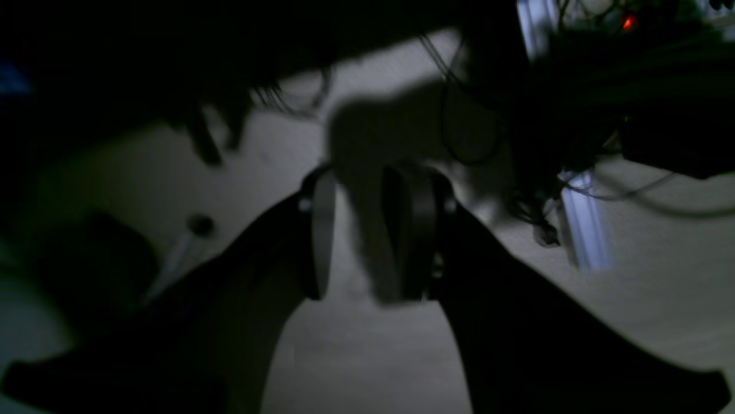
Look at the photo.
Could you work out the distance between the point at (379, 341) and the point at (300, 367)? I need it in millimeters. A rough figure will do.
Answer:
I'd say 104 mm.
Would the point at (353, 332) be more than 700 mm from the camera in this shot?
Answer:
no
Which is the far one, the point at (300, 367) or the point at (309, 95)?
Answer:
The point at (300, 367), by depth.
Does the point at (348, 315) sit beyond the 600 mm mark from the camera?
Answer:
no
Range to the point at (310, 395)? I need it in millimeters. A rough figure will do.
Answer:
Its depth is about 378 mm.
